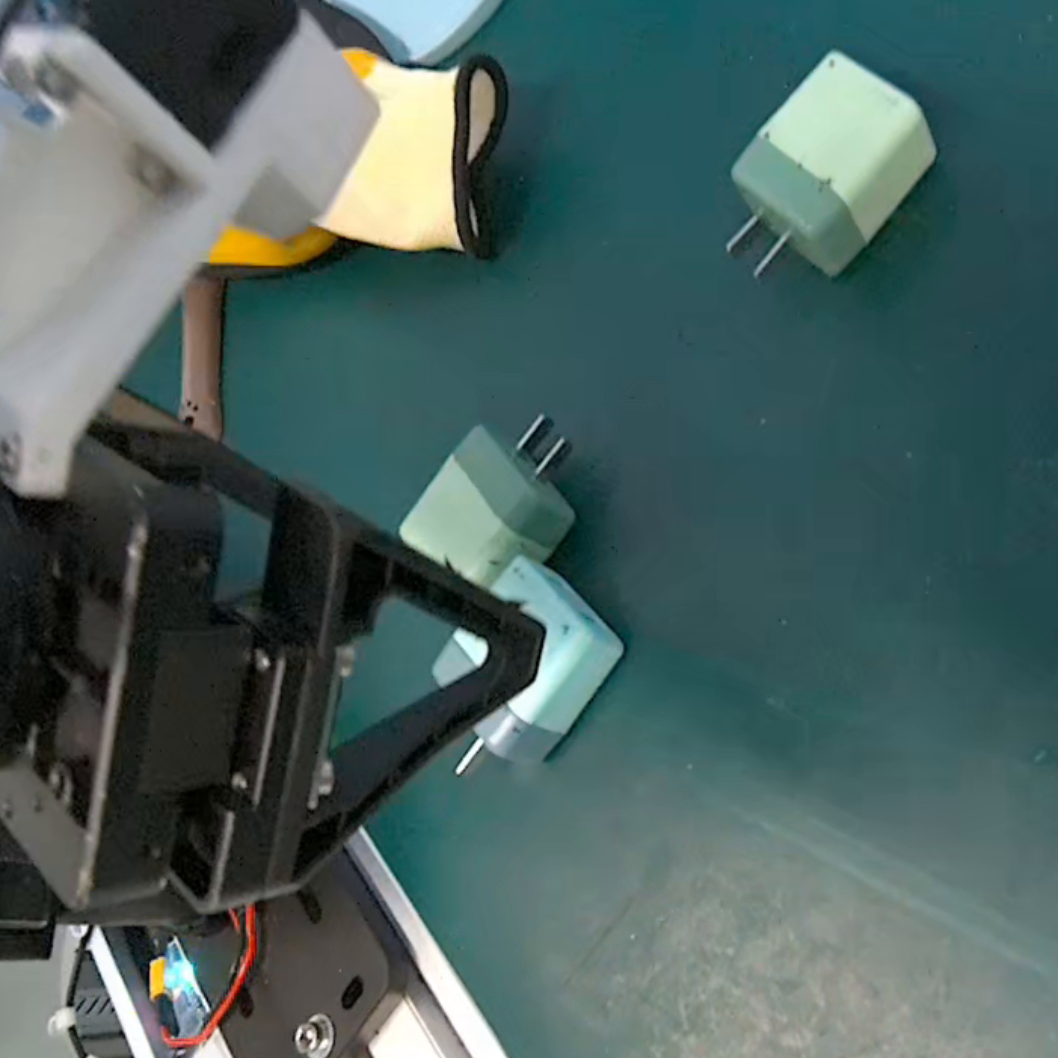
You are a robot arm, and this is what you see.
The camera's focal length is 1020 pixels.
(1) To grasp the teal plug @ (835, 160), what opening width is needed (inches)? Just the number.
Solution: 1.8
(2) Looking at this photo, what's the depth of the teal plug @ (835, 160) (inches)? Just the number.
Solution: 11.5
